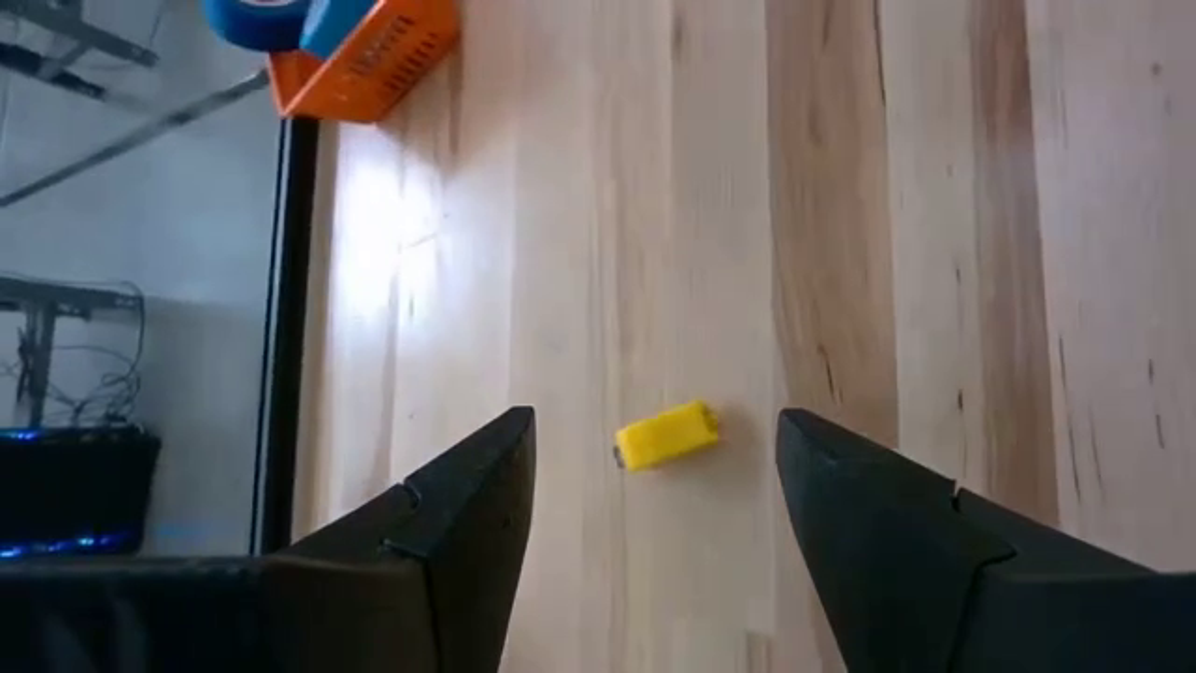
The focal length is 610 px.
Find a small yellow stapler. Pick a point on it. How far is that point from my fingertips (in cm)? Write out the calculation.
Where the fingertips would meet: pixel (658, 447), depth ≈ 11.0 cm
Small yellow stapler: pixel (666, 434), depth ≈ 23.5 cm
Ahead = object depth − fingertip depth = 23.5 − 11.0 = 12.5 cm
Right of the fingertips ≈ 1.5 cm
Down from the fingertips ≈ 1.7 cm
Distance = √(ahead² + right² + down²) = √(12.5² + 1.5² + 1.7²) = 12.7 cm
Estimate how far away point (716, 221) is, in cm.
25.6
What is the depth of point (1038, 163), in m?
0.196
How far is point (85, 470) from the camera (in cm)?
210.8
